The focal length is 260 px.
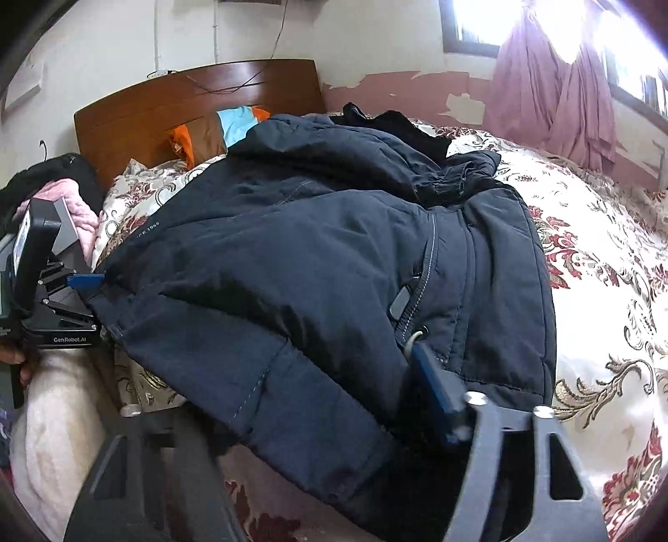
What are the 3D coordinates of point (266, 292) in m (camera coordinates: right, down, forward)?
(-0.028, 0.005, 0.102)

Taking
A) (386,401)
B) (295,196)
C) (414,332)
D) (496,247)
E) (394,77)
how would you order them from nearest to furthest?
(386,401), (414,332), (496,247), (295,196), (394,77)

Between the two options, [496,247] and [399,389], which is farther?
[496,247]

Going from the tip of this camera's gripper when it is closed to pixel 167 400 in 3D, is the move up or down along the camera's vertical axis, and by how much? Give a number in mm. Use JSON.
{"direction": "down", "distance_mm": 57}

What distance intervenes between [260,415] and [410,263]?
11.3 cm

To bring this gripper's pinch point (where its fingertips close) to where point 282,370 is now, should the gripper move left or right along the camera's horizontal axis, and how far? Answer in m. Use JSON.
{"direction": "left", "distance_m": 0.021}

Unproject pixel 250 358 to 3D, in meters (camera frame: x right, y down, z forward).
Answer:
(-0.032, 0.030, 0.092)

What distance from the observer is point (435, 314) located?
0.127 metres

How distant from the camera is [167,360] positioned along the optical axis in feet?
0.261

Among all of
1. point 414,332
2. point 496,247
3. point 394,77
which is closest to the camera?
point 414,332

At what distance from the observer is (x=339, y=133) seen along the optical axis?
349 millimetres

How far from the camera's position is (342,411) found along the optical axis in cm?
8.8

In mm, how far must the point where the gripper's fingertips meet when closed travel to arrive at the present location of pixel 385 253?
59

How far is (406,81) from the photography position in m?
1.032

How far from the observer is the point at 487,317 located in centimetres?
12.1

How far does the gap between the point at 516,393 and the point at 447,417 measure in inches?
2.44

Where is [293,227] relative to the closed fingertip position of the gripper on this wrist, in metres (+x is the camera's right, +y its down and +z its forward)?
(-0.023, -0.065, 0.003)

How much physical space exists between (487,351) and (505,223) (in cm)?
13.1

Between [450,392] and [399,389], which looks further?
[399,389]

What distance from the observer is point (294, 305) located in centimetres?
10.1

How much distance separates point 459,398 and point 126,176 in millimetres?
1131

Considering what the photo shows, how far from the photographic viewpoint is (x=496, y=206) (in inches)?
8.26

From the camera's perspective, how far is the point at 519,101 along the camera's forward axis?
26.87 inches

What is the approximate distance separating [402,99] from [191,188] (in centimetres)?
128.6

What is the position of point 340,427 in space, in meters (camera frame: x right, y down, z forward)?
(0.002, 0.054, 0.085)

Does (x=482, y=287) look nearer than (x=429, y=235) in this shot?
Yes

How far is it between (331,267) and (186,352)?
0.073 m
